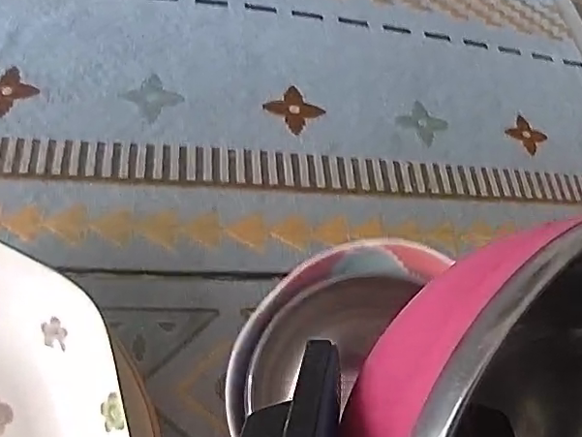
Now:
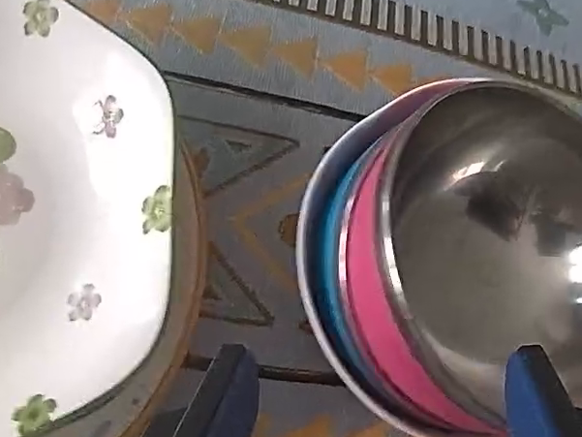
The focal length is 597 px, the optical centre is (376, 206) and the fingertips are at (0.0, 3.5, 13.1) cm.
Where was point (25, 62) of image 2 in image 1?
out of view
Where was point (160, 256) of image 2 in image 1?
out of view
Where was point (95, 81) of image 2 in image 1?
[37, 307]
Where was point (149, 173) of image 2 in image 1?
[100, 383]
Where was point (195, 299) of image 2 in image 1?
out of view
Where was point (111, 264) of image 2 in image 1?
out of view
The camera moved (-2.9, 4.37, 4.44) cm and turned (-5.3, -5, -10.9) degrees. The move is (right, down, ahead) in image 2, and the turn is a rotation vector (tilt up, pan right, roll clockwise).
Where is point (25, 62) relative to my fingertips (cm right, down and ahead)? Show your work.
Same point in image 1: out of view, so can't triangulate
Depth ≈ 20.8 cm
Right of the camera ≈ -14.3 cm
Down from the camera ≈ -5.9 cm
Offset = (right, down, depth) - fingertips = (-14.3, -5.9, 20.8) - (0.0, 3.5, 13.1) = (-14.3, -9.4, 7.7) cm
Between the fingers? no
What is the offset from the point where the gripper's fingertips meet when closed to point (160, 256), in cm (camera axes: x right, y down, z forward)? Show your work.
Same point in image 1: out of view, so can't triangulate
Depth ≈ 18.8 cm
Right of the camera ≈ -7.2 cm
Down from the camera ≈ 1.6 cm
Offset = (right, down, depth) - fingertips = (-7.2, 1.6, 18.8) - (0.0, 3.5, 13.1) = (-7.2, -1.9, 5.7) cm
Between the fingers? no
